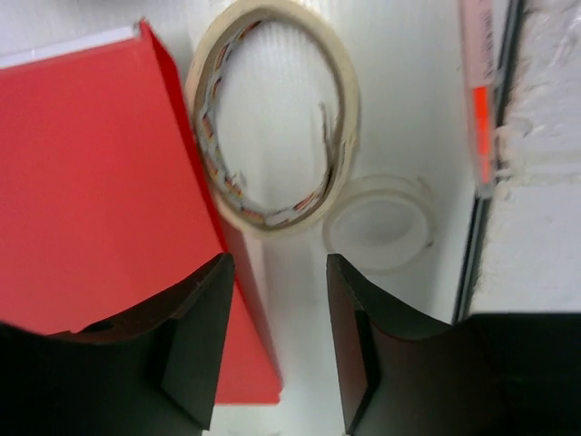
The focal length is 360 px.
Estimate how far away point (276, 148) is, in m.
0.171
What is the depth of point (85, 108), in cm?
14.7
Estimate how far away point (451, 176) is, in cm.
17.0
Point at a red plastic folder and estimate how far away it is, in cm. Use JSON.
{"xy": [110, 218], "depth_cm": 17.7}
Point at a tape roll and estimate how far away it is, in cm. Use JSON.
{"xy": [245, 15], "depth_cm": 13.7}
